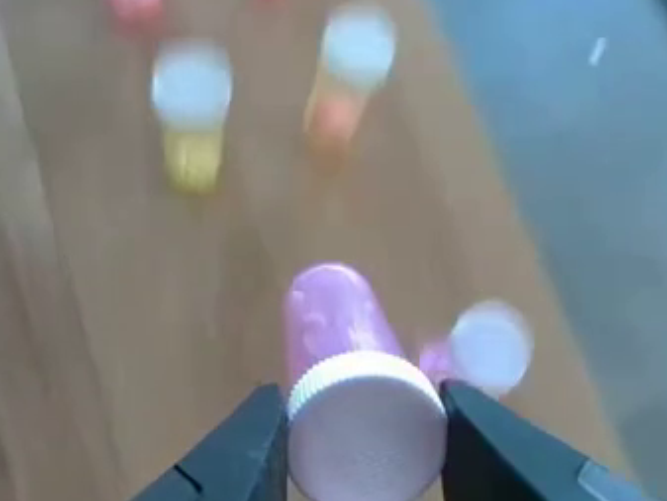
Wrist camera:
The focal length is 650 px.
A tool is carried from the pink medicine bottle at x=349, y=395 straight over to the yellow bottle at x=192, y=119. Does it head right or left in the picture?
left
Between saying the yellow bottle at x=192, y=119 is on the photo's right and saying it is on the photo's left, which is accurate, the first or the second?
the second
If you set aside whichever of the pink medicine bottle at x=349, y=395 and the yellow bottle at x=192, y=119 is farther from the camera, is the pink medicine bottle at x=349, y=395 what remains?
yes
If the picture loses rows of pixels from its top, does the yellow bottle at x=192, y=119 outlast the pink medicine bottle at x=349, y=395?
no
